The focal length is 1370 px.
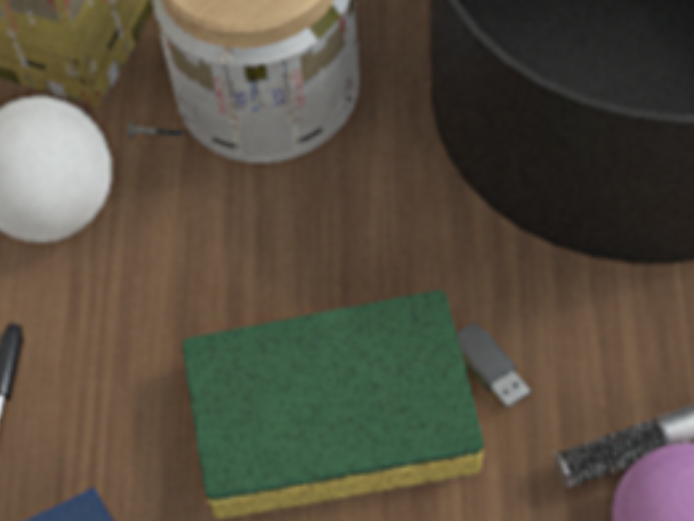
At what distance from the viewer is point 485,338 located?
608 millimetres

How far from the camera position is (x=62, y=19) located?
2.054ft

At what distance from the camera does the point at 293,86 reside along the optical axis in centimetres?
61.4

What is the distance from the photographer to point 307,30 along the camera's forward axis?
0.595 meters

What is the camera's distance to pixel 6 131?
60.3 centimetres

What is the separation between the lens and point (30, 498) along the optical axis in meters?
0.589

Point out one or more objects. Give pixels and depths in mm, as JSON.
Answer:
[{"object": "ball", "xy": [692, 517], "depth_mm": 521}, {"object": "jar", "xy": [259, 19], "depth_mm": 579}]
